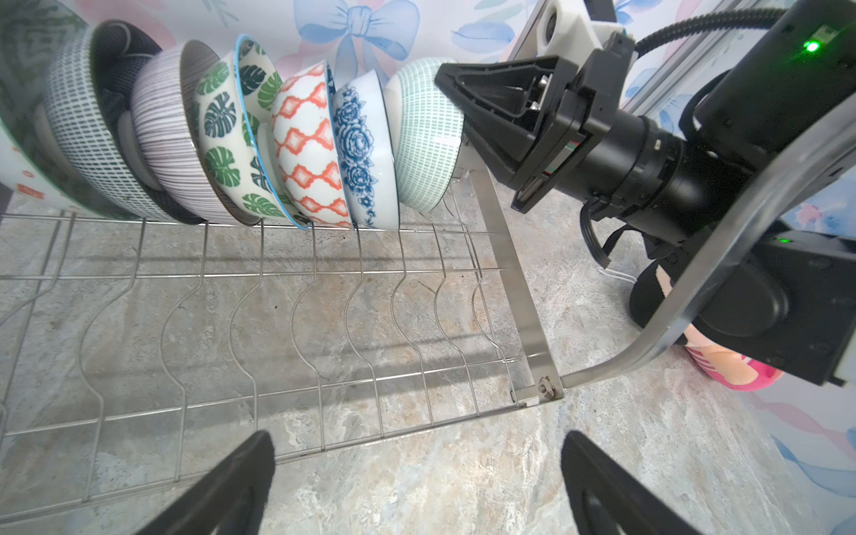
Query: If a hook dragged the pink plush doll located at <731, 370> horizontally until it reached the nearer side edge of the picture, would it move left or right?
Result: Right
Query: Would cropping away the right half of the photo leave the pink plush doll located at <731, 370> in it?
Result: No
